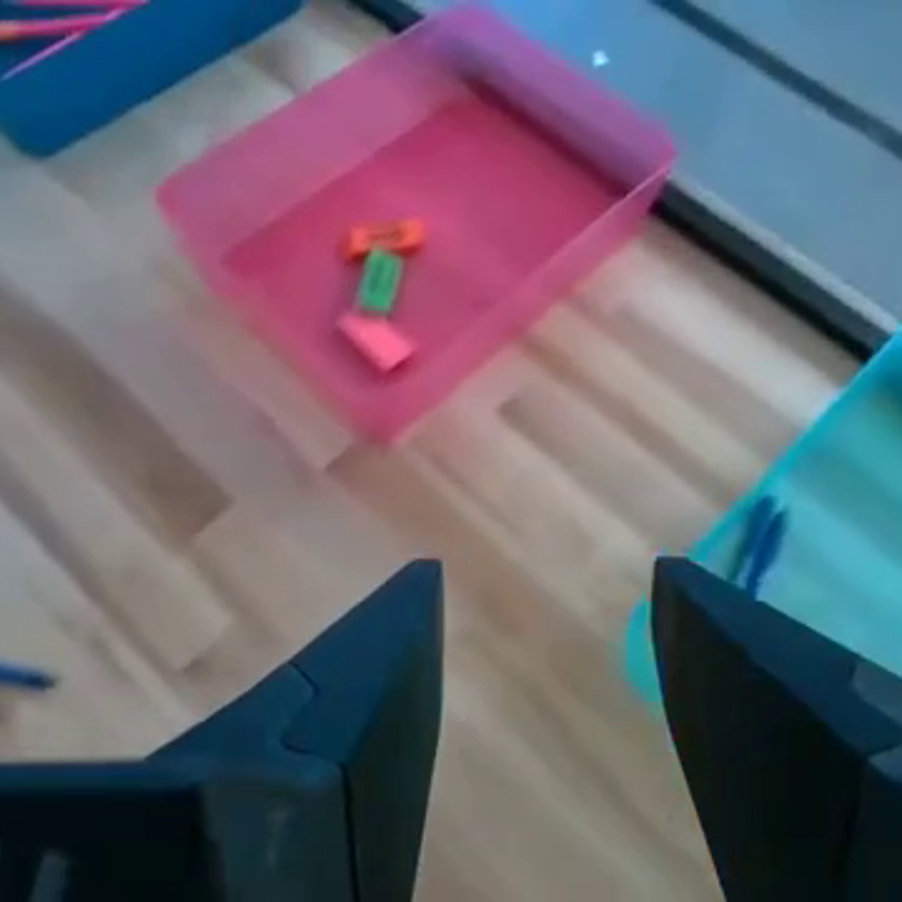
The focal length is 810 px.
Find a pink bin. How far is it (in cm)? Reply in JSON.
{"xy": [462, 136], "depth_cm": 56.6}
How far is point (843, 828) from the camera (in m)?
0.062
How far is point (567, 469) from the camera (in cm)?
46.1
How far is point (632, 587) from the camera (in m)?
0.433
